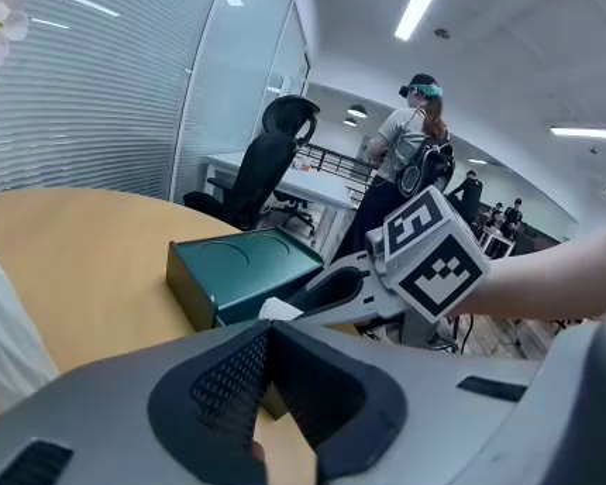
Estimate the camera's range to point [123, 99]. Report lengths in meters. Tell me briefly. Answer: 0.528 meters from the camera.
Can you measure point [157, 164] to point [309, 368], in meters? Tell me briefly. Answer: Roughly 1.197 meters.
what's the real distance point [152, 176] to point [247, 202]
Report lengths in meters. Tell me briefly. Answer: About 0.621 meters, straight-line.
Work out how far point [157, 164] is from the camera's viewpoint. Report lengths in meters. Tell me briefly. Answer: 0.896 meters.
